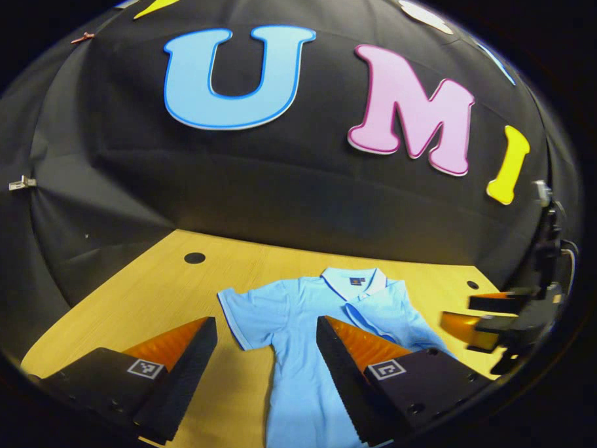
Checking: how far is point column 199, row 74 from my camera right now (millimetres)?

286

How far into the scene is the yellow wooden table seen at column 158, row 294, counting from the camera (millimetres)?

317

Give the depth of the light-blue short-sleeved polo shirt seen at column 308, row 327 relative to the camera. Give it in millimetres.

312

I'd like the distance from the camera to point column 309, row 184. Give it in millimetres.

434

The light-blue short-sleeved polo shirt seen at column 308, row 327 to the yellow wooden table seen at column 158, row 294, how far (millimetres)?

287

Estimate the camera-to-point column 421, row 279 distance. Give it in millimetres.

482

